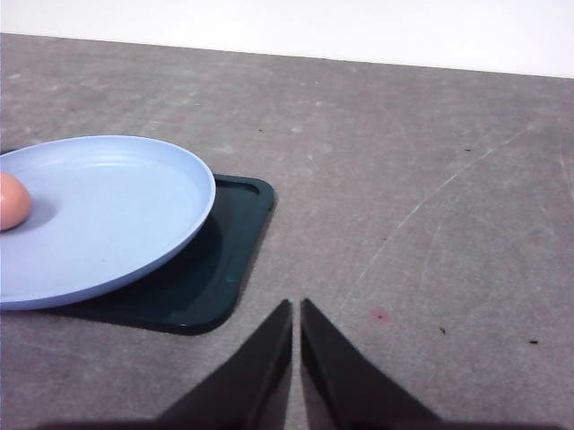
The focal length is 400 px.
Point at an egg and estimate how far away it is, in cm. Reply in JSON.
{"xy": [14, 196], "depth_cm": 28.2}
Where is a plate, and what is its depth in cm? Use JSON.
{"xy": [120, 202], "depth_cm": 32.5}
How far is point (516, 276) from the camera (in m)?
0.28
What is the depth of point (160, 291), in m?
0.26
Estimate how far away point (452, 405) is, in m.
0.21
